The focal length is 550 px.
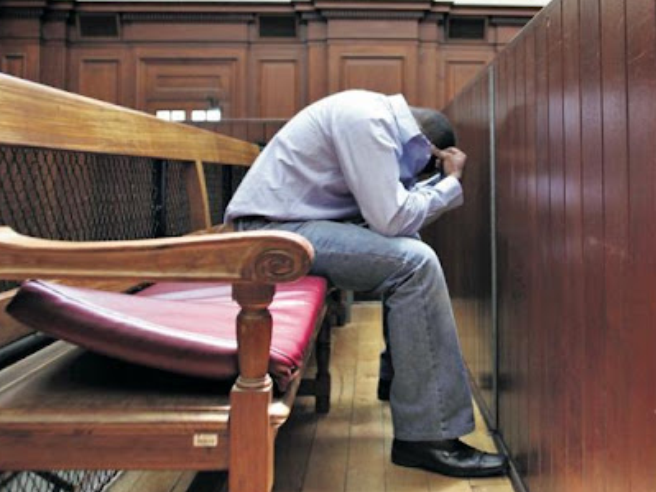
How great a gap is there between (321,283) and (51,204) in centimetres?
66

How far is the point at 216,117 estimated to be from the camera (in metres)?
4.54

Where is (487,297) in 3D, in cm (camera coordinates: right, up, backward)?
(47, -15, -161)

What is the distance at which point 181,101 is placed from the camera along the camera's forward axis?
456 cm

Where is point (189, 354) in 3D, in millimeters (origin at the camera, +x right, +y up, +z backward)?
(-171, -134, -753)

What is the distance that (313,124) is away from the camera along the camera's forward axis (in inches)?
56.0

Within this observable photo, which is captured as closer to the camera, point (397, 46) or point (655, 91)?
point (655, 91)

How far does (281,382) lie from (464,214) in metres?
1.34

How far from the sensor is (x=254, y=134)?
13.5 ft

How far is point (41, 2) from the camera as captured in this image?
4.36 metres

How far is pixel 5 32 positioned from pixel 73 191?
3.82 m

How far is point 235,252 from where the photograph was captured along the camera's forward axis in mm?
662

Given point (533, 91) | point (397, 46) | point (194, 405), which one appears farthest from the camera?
point (397, 46)

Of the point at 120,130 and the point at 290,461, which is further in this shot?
the point at 290,461

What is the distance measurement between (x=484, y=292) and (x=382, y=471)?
1.91 ft

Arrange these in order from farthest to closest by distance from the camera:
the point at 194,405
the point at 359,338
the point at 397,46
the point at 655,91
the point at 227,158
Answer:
the point at 397,46
the point at 359,338
the point at 227,158
the point at 194,405
the point at 655,91

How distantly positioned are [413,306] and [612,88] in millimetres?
732

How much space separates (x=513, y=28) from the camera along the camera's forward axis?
4.24m

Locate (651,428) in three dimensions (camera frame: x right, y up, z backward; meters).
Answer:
(0.38, -0.21, -0.63)

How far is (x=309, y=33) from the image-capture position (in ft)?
14.0

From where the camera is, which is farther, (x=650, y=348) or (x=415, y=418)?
(x=415, y=418)

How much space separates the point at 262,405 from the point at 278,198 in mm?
803

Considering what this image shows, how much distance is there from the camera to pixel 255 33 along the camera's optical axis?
4423 mm
